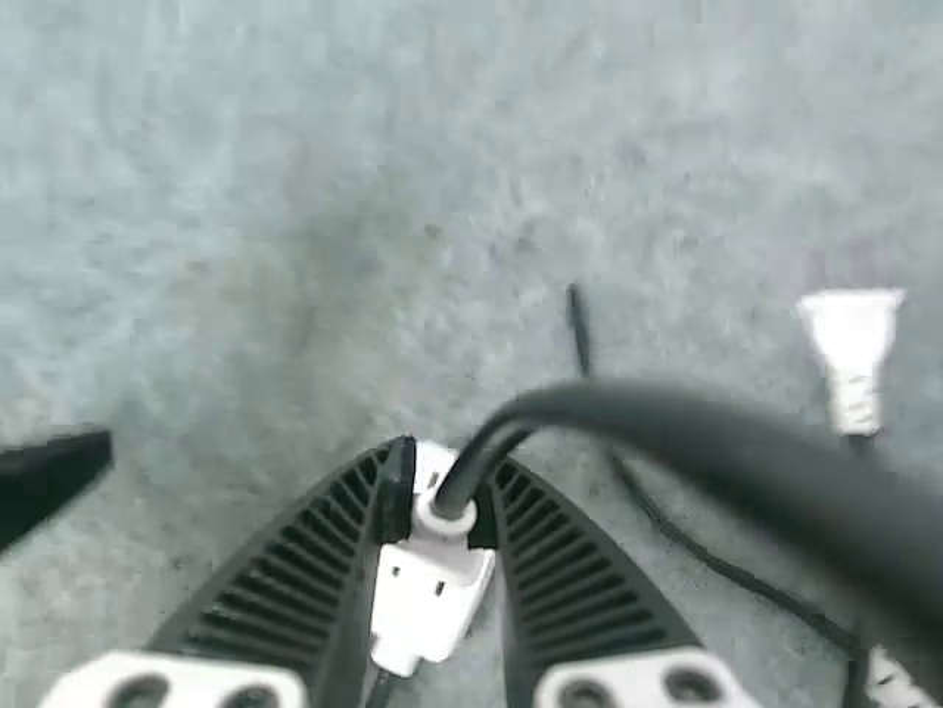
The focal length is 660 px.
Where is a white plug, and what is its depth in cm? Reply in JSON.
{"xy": [849, 323], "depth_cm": 18.0}
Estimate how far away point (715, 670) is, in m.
0.08
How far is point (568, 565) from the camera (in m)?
0.10
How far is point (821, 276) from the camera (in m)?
0.20
